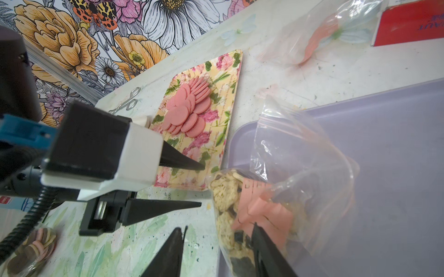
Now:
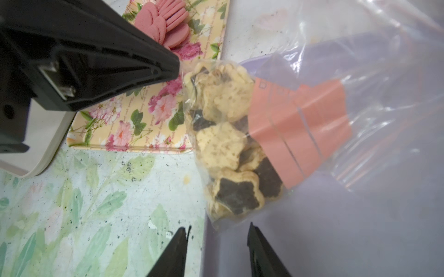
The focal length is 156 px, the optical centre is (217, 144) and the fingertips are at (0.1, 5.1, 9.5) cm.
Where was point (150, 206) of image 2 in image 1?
[183, 225]
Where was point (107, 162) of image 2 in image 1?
[155, 193]
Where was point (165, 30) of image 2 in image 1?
[195, 103]
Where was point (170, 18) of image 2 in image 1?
[198, 94]
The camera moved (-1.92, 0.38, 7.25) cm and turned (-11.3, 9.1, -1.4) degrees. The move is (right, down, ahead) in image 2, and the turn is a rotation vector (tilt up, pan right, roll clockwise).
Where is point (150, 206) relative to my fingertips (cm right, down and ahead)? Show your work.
Match in image 1: (183, 225)
Lens distortion: small, but non-square pixels can throw off triangulation
Depth ≈ 15.3 cm
Right of the camera ≈ -6.6 cm
Down from the camera ≈ 5.7 cm
Offset = (right, down, depth) - fingertips = (-6.6, 5.7, 15.3) - (0.1, 5.1, 9.5) = (-6.7, 0.6, 5.8) cm
Between the fingers? no
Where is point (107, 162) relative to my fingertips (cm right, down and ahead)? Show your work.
Match in image 1: (155, 193)
Lens distortion: small, but non-square pixels can throw off triangulation
Depth ≈ 19.3 cm
Right of the camera ≈ -13.7 cm
Down from the camera ≈ 2.1 cm
Offset = (right, down, depth) - fingertips = (-13.7, 2.1, 19.3) - (0.1, 5.1, 9.5) = (-13.8, -3.0, 9.8) cm
Between the fingers? no
